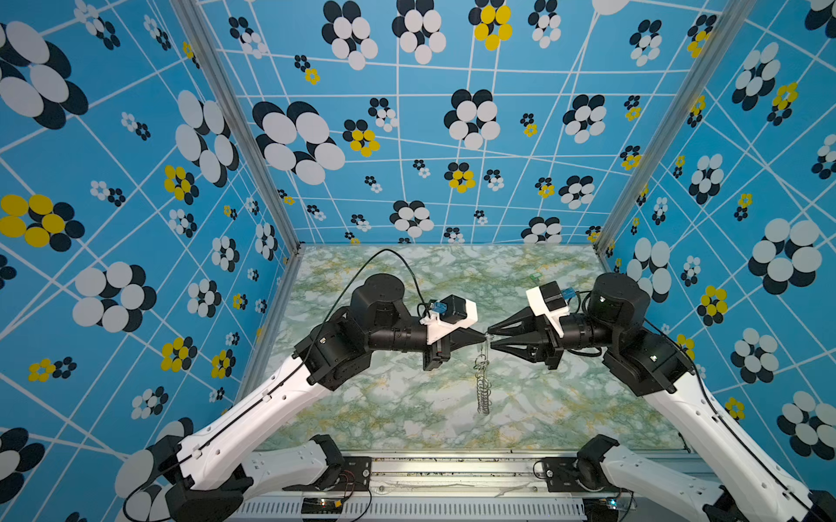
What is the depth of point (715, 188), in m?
0.77
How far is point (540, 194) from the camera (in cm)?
110.3
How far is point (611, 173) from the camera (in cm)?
101.8
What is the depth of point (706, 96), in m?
0.80
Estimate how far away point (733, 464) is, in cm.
39.4
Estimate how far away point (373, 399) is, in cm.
86.4
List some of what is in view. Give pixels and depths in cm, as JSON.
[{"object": "aluminium base rail", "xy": [499, 489], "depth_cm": 73.3}]
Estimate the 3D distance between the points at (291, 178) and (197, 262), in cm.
41.1
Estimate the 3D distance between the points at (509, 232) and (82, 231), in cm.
111.7
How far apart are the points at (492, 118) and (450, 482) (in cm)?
94.5
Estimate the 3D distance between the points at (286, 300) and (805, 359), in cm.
127.9
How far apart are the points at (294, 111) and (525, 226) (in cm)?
84.2
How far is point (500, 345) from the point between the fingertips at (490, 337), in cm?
2.3
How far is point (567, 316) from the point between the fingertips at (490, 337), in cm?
12.7
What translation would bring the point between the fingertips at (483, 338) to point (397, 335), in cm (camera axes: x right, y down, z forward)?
-14.0, -1.5, -5.6
